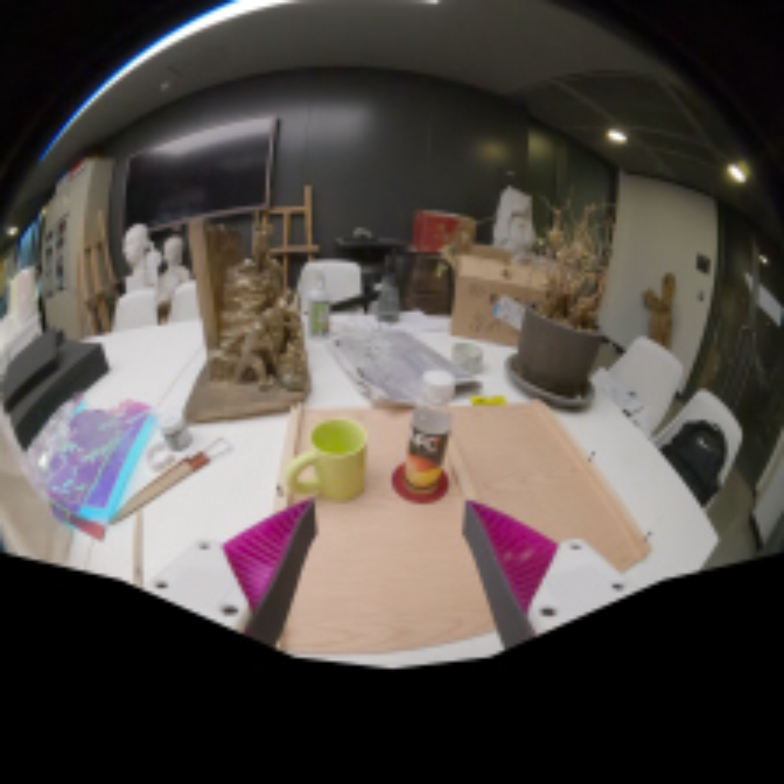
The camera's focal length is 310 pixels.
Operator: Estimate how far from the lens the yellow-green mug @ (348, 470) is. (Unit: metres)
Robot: 0.387
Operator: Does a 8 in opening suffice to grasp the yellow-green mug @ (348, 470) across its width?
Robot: yes
